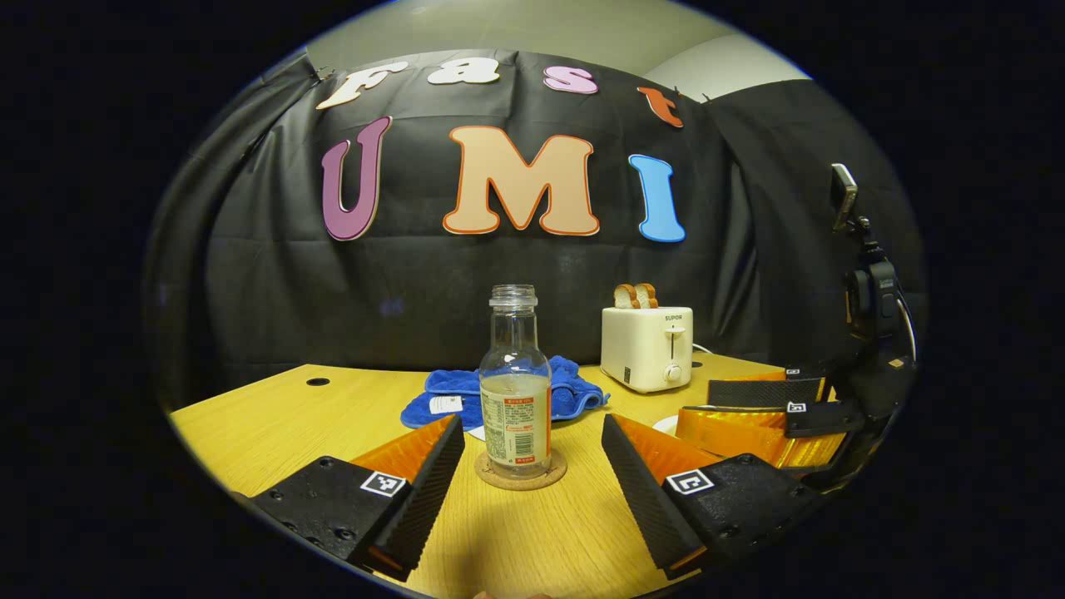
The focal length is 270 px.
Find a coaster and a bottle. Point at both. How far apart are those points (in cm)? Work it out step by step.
Coaster: pixel (516, 485), depth ≈ 17.5 cm
Bottle: pixel (516, 368), depth ≈ 18.4 cm
Difference across the image ≈ 12.0 cm
Depth difference = 18.4 - 17.5 = 0.9 cm
Total distance = √(difference across the image² + depth difference²) = √(12.0² + 0.9²) = 12.0 cm
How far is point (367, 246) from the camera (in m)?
0.478
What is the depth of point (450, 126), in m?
0.479
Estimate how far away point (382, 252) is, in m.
0.486
